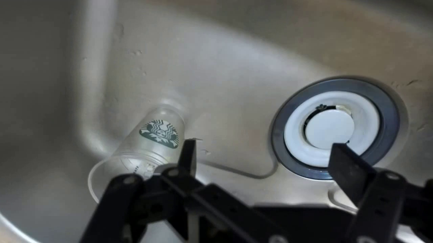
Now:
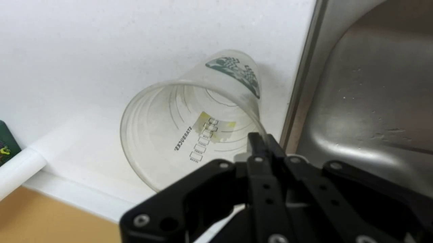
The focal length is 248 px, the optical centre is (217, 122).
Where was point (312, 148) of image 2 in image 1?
[89, 158]
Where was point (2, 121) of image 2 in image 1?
out of view
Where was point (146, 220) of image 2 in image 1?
on the gripper
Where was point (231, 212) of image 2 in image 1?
on the gripper
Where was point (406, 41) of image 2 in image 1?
[186, 23]
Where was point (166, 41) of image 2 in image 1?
out of view
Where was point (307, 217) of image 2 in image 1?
on the gripper
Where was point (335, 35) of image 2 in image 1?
out of view
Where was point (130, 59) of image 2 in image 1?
out of view
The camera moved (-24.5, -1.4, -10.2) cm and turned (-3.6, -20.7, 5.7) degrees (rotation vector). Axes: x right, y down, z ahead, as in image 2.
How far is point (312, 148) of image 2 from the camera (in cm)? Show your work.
Same point in image 1: (89, 158)
Lens distortion: small
With the camera's turn undone = (89, 158) rotated by (3.6, 20.7, -5.7) degrees = (192, 146)
Disparity in x = 192 - 312 = -120 px
Pixels from centre = 192 - 217 = -25 px
Depth = (focal length * move right - pixels from centre * move ahead) / disparity = (248 * (-24.5) - (-25) * (-10.2)) / (-120) = (-6076 - 255) / (-120) = -6331 / (-120) = 52.8 cm
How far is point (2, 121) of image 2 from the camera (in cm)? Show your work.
Same point in image 1: out of view, so can't triangulate
Estimated depth ≈ 59.4 cm
